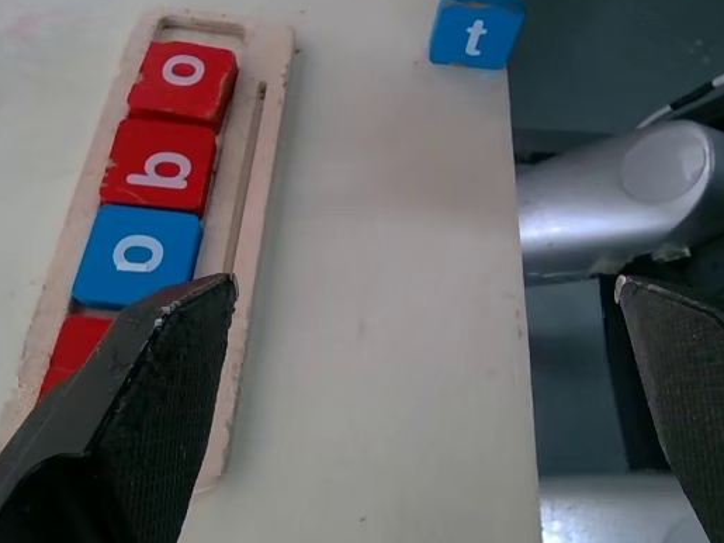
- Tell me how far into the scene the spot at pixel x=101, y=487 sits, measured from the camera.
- 61 millimetres.
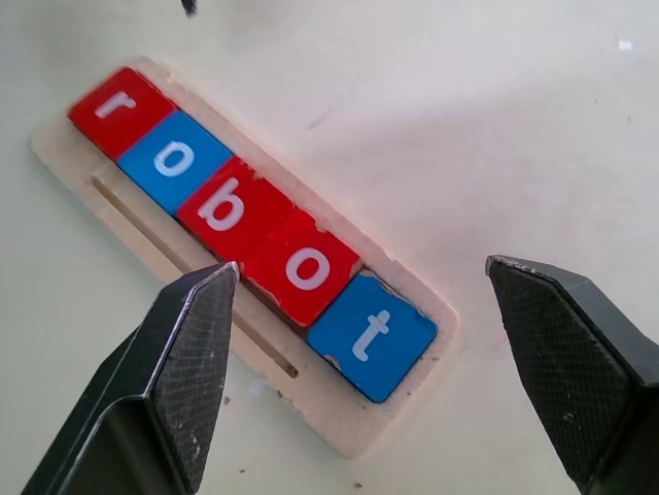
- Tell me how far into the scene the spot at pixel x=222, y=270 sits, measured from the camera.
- 95 millimetres.
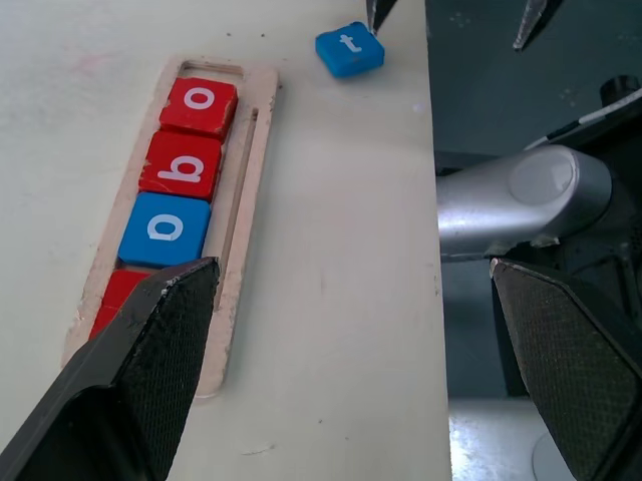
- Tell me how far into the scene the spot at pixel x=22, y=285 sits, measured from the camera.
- 155 millimetres.
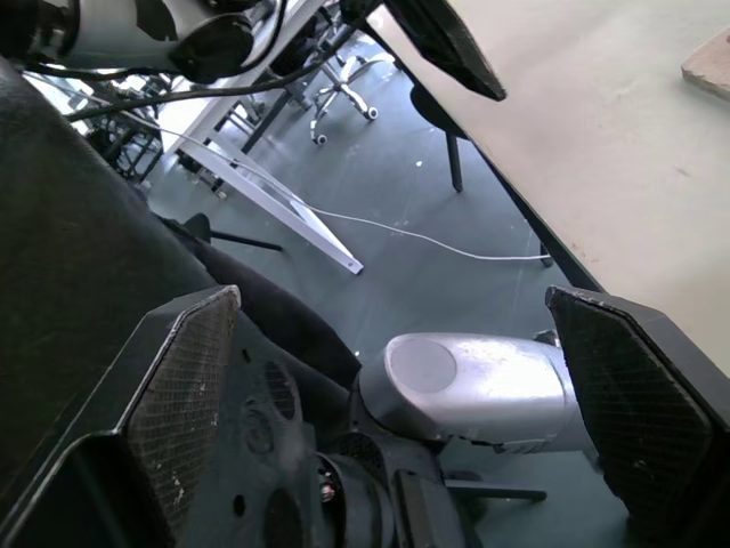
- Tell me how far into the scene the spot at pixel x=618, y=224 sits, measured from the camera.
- 197 millimetres.
